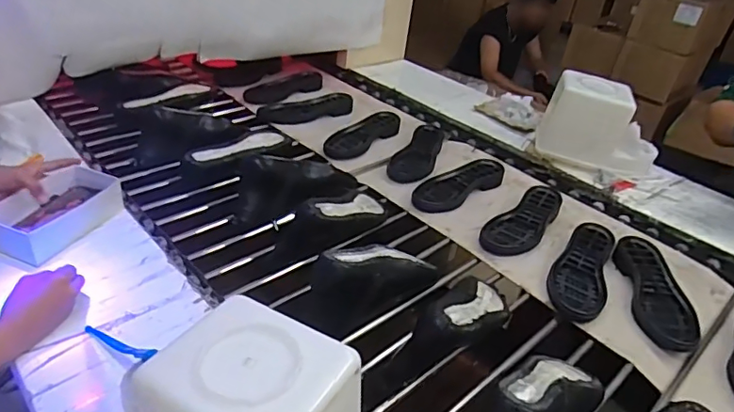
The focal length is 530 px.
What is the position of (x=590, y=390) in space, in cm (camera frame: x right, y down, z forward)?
(27.0, 22.4, 65.0)

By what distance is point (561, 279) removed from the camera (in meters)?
0.913

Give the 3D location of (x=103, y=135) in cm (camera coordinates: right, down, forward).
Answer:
(-59.0, -15.7, 117.5)

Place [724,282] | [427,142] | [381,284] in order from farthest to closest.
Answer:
[427,142] → [724,282] → [381,284]

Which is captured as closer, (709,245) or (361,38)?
(709,245)

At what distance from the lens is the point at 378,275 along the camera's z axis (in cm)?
76.3

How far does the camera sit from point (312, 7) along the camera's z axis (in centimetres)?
150.3

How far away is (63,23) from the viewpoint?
107.3cm

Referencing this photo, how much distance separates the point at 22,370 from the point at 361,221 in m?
0.541

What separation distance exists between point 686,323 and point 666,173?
562mm

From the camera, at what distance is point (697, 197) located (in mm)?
1204

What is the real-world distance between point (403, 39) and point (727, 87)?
93.0 centimetres

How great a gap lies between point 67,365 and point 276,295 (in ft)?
0.944

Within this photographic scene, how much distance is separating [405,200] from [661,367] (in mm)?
512

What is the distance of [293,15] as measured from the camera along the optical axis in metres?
1.475

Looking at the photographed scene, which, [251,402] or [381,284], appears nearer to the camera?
[251,402]

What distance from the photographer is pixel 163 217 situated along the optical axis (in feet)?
3.131

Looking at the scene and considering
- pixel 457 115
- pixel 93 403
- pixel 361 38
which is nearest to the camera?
pixel 93 403

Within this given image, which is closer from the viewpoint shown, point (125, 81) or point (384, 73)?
point (125, 81)

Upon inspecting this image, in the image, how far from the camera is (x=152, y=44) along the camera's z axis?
124.1cm

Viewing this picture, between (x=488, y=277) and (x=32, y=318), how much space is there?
2.212 ft

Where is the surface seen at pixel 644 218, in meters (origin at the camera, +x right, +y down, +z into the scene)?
(0.570, 0.027, 1.117)

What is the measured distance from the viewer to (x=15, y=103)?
1.046 meters
